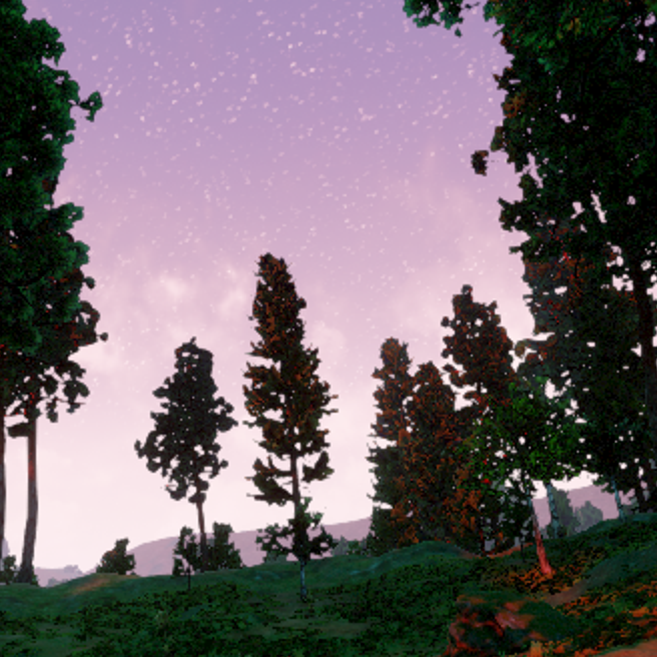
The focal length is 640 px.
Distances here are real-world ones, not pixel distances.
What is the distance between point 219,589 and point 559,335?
48277mm

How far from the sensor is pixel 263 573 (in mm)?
41678

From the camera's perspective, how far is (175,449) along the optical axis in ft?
188

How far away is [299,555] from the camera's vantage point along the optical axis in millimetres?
33831

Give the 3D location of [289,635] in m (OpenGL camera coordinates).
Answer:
(-1.46, -11.53, -23.07)

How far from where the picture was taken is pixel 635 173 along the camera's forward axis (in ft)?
79.3

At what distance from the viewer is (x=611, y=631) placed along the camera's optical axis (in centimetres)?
1043

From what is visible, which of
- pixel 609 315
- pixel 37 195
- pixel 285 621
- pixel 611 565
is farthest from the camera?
pixel 609 315

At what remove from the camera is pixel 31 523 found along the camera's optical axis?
1819 inches

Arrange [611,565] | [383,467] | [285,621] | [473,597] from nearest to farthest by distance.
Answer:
[473,597], [611,565], [285,621], [383,467]

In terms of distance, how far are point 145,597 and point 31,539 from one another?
16.3m

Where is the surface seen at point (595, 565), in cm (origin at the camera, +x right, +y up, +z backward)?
(943, -846, -2211)

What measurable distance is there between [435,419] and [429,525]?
12.6 metres

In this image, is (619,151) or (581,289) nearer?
(619,151)

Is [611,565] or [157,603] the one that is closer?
[611,565]

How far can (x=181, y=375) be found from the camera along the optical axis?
61.1 meters

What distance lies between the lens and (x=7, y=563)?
219 feet

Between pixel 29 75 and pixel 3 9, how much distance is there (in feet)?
6.91

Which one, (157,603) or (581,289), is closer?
(157,603)

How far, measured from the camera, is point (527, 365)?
7471 cm

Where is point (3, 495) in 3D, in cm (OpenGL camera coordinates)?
(-1858, -967, -3581)

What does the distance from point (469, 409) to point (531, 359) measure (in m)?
14.3

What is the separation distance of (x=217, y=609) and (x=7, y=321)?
18093 millimetres
